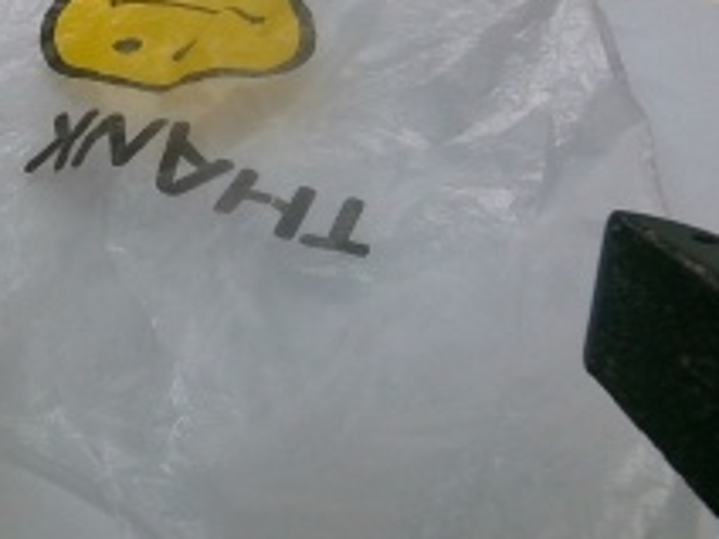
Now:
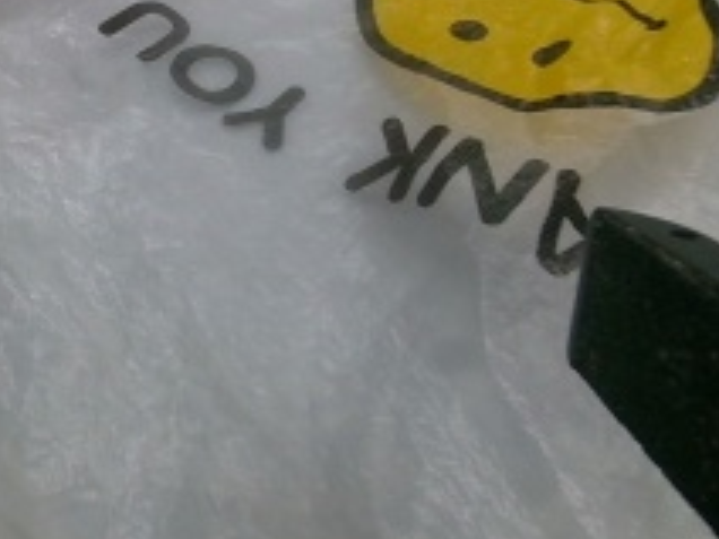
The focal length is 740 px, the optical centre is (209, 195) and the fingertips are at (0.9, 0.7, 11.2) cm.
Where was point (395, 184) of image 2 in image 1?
[58, 159]
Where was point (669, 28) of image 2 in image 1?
[268, 22]
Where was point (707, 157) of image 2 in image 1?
[297, 105]
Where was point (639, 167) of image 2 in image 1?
[244, 118]
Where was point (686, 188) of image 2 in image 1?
[281, 128]
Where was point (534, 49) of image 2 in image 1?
[174, 50]
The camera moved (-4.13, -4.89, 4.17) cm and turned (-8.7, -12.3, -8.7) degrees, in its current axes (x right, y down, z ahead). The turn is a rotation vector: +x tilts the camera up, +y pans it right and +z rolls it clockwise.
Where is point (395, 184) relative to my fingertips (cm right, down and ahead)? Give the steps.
Same point in image 1: (58, 159)
Lens distortion: small
Corrected for the turn = (58, 159) rotated by (8.7, 12.3, 8.7) degrees = (233, 36)
Shift in x = 233 - 395 = -162 px
Pixels from centre = 233 - 209 = 24 px
Depth = (focal length * move right - pixels from centre * move ahead) / shift = (740 * (-4.13) - 24 * 4.17) / (-162) = (-3056.2 - 100.08) / (-162) = -3156.28 / (-162) = 19.5 cm
Right of the camera = (x - centre x) * depth / focal length = (395 - 209) * 19.5 / 740 = 4.9 cm
Down from the camera = (y - centre y) * depth / focal length = (184 - 195) * 19.5 / 740 = -0.3 cm
From the fingertips = (right, down, depth) - fingertips = (4.9, -0.3, 19.5) - (0.9, 0.7, 11.2) = (4.0, -1.0, 8.3) cm
Is that point where the fingertips would close? no
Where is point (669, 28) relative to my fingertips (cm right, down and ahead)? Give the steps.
Same point in image 1: (268, 22)
Lens distortion: small
Corrected for the turn = (268, 22) rotated by (8.7, 12.3, 8.7) degrees = (478, -88)
Shift in x = 478 - 669 = -191 px
Pixels from centre = 478 - 209 = 269 px
Depth = (focal length * move right - pixels from centre * move ahead) / shift = (740 * (-4.13) - 269 * 4.17) / (-191) = (-3056.2 - 1121.73) / (-191) = -4177.93 / (-191) = 21.9 cm
Right of the camera ~ 13.8 cm
Down from the camera ~ -5.0 cm
From the fingertips = (right, down, depth) - fingertips = (13.8, -5.0, 21.9) - (0.9, 0.7, 11.2) = (12.9, -5.7, 10.7) cm
Is that point where the fingertips would close? no
